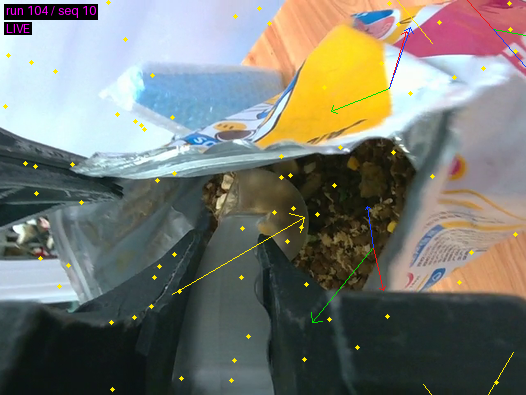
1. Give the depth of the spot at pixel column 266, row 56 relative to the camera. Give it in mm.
537
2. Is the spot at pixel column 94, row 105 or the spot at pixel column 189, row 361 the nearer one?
spot at pixel column 189, row 361
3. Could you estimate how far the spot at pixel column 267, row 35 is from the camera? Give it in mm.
538
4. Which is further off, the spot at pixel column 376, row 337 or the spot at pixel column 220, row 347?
spot at pixel column 220, row 347
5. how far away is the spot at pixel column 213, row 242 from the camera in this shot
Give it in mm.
135
